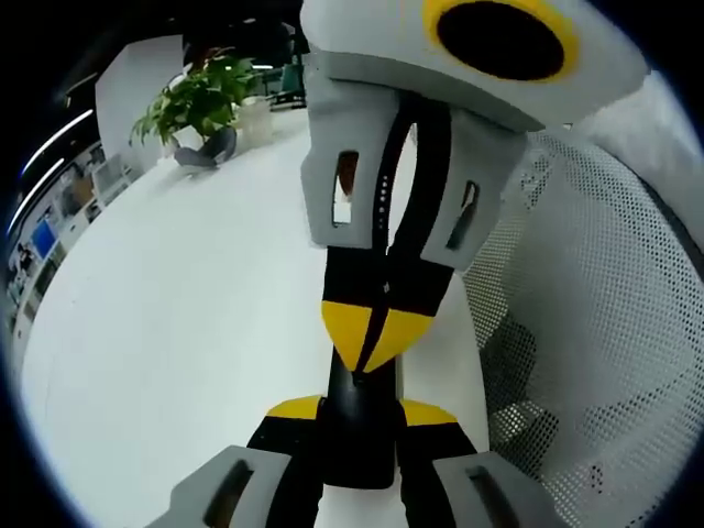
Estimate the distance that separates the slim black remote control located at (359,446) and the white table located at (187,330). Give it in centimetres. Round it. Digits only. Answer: 16
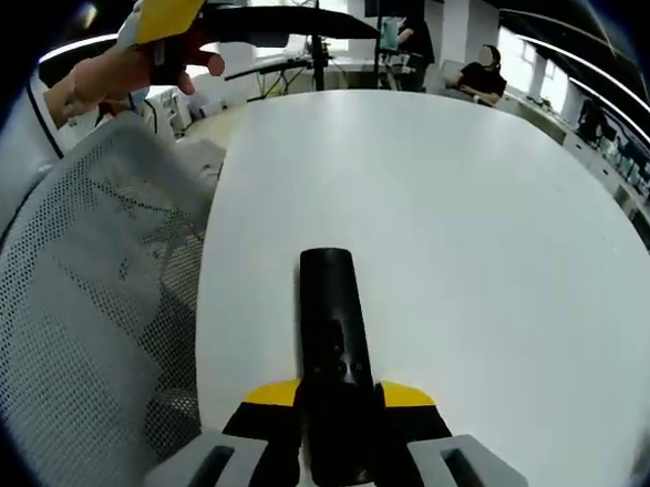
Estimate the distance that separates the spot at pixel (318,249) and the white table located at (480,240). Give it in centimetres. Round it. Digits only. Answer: 16
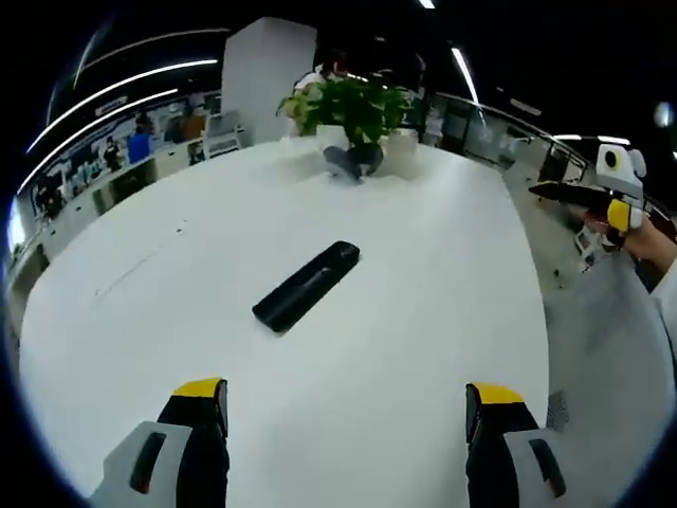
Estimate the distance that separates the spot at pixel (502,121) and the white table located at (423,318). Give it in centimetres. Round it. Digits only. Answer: 570
